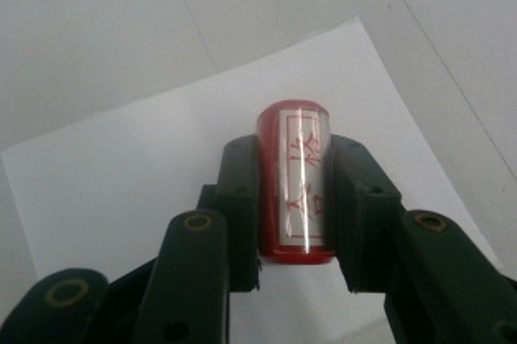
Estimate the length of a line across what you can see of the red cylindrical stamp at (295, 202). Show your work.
True size ≈ 4.4 cm
Edges: (293, 100), (297, 262)
Size in pixels = √((297 − 293)² + (262 − 100)²) = 162 px
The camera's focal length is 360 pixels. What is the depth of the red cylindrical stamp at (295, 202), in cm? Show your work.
Distance = focal length × true size / size in pixels = 360 × 4.4 / 162 = 9.8 cm
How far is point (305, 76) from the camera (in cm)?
14.5
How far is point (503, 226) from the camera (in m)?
0.136
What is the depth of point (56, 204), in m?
0.126
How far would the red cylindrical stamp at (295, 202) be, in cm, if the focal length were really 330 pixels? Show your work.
Distance = focal length × true size / size in pixels = 330 × 4.4 / 162 = 9.0 cm
